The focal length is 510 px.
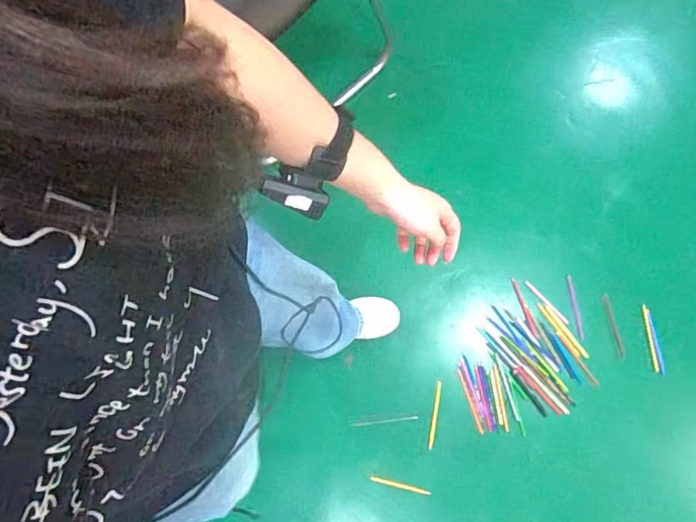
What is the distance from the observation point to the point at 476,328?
1399 millimetres

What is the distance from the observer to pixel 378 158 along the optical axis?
519mm

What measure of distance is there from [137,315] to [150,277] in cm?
2.1

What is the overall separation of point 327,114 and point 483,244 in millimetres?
1127

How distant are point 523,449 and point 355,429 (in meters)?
0.45

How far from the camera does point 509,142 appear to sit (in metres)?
1.62

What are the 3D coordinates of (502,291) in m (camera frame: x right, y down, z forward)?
(0.444, 0.088, 1.452)

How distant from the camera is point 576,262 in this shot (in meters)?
1.53

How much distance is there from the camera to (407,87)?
5.402 ft

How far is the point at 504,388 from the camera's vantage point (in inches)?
53.82

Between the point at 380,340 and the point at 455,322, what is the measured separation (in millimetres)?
212

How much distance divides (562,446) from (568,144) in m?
0.92

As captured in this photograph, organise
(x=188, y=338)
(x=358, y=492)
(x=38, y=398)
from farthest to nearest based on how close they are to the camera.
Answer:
(x=358, y=492), (x=188, y=338), (x=38, y=398)

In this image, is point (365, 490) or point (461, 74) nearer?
point (365, 490)

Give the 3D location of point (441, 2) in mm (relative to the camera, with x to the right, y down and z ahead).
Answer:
(294, -805, 1586)

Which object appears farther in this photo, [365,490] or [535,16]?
[535,16]

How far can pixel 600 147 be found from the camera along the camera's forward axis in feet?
5.27

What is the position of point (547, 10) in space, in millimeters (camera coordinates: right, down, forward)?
(664, -835, 1678)

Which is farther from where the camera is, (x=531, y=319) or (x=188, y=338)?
(x=531, y=319)

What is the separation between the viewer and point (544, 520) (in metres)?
1.31

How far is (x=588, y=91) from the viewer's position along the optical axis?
1621 mm

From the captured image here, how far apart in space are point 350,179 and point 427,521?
1.11 metres

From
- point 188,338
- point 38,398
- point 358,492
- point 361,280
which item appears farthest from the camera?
point 361,280
